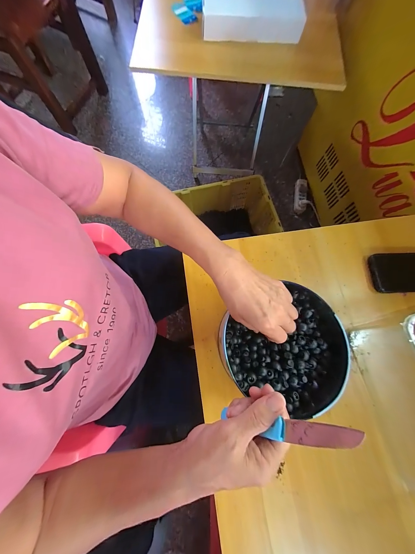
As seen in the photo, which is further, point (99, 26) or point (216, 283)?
point (99, 26)

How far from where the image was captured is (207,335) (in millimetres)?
362

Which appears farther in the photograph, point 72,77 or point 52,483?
point 72,77

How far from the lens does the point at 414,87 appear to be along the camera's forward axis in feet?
1.59

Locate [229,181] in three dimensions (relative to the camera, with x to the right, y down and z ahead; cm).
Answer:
(8.8, -38.3, 79.1)

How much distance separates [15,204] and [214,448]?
282 millimetres

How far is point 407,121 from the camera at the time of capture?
516 millimetres

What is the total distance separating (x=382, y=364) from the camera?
35.9 centimetres

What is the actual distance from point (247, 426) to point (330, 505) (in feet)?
0.92

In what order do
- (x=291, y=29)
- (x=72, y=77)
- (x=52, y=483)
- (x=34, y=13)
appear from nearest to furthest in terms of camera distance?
(x=52, y=483)
(x=291, y=29)
(x=34, y=13)
(x=72, y=77)

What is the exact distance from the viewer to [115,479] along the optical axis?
222 millimetres

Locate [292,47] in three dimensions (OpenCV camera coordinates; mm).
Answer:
(245, -658, 565)

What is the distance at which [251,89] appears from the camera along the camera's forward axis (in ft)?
3.59

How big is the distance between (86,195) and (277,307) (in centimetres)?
27.7

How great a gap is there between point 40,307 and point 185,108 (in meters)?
1.39

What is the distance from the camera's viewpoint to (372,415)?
0.33 meters

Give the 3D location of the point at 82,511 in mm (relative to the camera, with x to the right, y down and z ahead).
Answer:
(-135, 251, 211)

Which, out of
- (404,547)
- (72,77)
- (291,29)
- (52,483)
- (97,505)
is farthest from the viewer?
(72,77)

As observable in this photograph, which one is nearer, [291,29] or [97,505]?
[97,505]

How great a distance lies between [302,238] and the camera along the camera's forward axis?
412mm

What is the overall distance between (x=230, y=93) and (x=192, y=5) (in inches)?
26.66

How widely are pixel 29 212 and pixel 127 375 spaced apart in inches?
12.51

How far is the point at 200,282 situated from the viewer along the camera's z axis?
1.274ft
